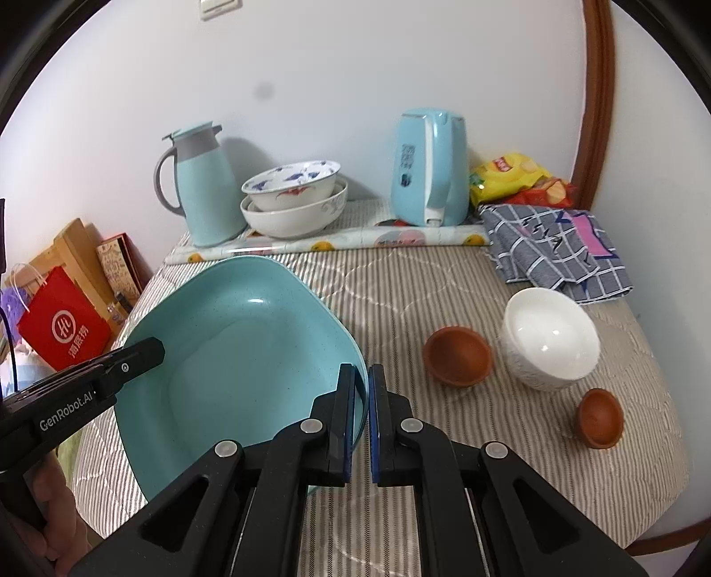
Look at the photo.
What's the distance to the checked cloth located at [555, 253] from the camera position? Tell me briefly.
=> Roughly 349 millimeters.
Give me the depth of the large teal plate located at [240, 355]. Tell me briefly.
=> Estimated at 152 millimeters.
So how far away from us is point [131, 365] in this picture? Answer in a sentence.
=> It's roughly 115 millimeters from the lens.
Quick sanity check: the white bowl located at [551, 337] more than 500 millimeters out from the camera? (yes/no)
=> No.
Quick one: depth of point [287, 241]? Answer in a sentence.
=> It's 434 millimeters away.
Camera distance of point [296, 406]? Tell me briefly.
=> 132 millimeters, roughly.
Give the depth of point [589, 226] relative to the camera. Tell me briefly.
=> 357 millimeters, roughly.
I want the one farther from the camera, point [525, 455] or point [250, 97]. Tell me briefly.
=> Point [250, 97].
